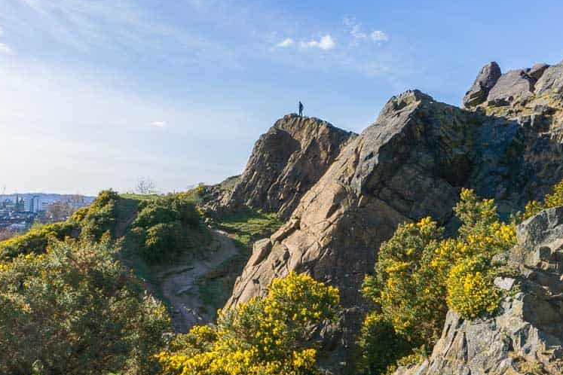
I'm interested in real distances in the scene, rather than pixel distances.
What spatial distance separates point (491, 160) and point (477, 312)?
14278 millimetres

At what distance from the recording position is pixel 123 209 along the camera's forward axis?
35.8 metres

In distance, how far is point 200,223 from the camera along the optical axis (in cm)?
3398

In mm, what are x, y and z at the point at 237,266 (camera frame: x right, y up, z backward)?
(-2847, -5142, -29869)

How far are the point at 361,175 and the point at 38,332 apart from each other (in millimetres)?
15115

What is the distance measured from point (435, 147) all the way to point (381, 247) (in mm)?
8279

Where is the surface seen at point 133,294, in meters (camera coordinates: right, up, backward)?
(-3.04, -2.20, -9.62)

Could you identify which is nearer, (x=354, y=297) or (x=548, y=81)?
(x=354, y=297)

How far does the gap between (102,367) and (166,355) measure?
3.82 metres

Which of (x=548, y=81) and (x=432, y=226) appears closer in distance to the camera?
(x=432, y=226)

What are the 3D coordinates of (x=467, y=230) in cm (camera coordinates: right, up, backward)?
(613, -140, -1454)

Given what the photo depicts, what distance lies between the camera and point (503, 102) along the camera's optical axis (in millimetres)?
28687

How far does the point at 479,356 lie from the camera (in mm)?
8334

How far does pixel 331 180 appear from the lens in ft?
72.9

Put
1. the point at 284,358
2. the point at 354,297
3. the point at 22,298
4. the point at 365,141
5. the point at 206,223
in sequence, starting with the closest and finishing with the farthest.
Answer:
1. the point at 22,298
2. the point at 284,358
3. the point at 354,297
4. the point at 365,141
5. the point at 206,223

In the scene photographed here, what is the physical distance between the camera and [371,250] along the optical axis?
1914cm

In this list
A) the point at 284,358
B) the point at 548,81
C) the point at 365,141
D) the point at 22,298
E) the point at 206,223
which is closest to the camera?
the point at 22,298

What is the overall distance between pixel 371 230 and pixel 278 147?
19258 mm

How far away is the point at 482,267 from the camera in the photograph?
9.58 m

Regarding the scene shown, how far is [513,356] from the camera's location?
7.83 meters

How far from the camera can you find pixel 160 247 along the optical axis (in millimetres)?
30303

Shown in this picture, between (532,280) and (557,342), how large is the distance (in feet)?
4.97

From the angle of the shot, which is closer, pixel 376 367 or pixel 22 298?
pixel 22 298
